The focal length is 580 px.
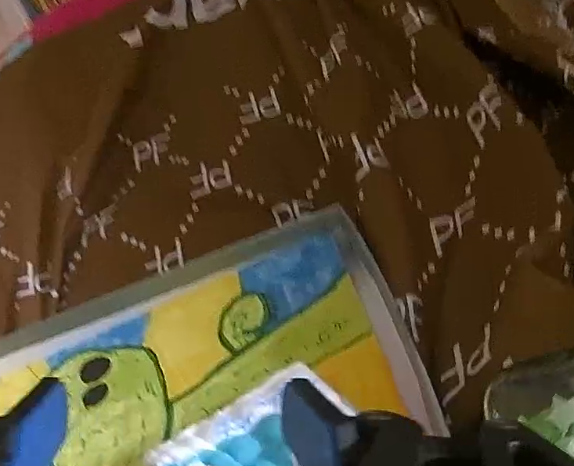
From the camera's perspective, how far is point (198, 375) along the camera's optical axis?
0.344 m

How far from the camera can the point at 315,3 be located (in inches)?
18.61

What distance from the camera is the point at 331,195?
39.9cm

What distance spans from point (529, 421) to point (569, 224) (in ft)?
0.393

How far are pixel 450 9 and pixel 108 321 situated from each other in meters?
0.381

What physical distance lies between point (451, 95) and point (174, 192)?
0.221 metres

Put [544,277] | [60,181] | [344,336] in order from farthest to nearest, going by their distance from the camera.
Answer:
[60,181], [344,336], [544,277]

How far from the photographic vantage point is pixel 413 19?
1.352 ft

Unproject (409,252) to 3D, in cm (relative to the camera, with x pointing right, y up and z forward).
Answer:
(7.0, -1.1, 32.7)

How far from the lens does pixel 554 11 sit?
1.498 ft

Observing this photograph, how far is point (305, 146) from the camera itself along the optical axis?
431 millimetres

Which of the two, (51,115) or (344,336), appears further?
(51,115)

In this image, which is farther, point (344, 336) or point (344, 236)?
point (344, 236)

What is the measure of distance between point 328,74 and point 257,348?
20.6 cm

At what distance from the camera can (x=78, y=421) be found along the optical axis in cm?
34.4

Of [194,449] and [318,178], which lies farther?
[318,178]

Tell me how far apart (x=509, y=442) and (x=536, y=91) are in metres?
0.359

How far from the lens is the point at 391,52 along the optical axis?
420mm

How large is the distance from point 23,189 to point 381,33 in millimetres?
334

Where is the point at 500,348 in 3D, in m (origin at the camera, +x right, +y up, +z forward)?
(0.092, -0.047, 0.231)

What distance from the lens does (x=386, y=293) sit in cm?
29.8

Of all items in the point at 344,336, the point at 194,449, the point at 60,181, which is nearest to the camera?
the point at 194,449

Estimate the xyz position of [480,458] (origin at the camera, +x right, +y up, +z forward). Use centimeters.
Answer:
(3.1, -3.4, 8.2)
